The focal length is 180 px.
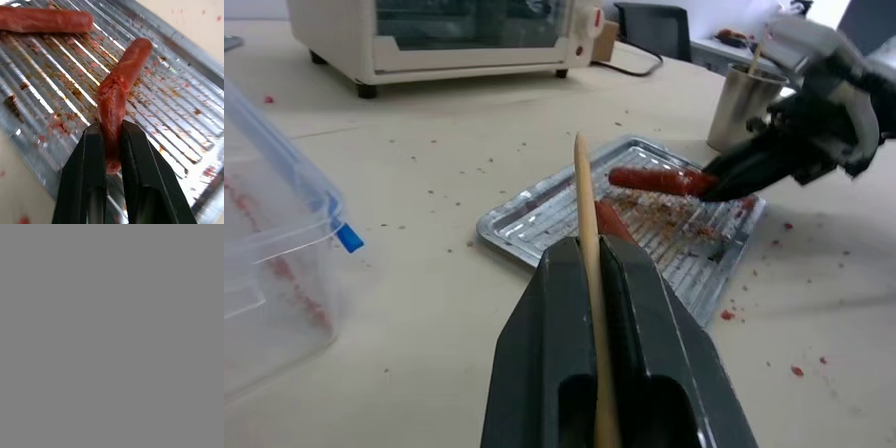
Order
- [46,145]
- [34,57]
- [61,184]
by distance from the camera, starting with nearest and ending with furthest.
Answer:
[61,184] → [46,145] → [34,57]

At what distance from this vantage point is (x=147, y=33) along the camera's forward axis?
16.3 centimetres

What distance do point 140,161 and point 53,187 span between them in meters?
0.066

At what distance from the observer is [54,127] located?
0.119 m

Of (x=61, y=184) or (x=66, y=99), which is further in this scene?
(x=66, y=99)

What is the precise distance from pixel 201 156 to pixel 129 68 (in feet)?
0.247

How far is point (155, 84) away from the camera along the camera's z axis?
145mm

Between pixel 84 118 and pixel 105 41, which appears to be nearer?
pixel 84 118

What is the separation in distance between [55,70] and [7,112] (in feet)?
0.151

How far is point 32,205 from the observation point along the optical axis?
101mm

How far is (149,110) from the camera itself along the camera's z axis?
0.135 meters

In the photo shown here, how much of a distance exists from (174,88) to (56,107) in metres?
0.091

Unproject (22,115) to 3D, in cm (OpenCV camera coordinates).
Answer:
(-6.0, 0.2, 11.9)

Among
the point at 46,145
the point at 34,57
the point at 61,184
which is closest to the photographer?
the point at 61,184

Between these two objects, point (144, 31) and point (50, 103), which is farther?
point (144, 31)

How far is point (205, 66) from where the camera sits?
151 millimetres

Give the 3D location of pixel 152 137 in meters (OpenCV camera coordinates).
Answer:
(0.028, 0.017, 0.127)

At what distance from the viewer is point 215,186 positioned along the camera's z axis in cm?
11.6

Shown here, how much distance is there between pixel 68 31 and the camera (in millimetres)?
146

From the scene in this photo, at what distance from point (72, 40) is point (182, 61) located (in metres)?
0.094

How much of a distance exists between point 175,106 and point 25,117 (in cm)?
10.8

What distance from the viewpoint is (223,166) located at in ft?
0.400

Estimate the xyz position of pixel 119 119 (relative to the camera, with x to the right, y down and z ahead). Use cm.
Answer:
(0.4, 0.3, 8.7)
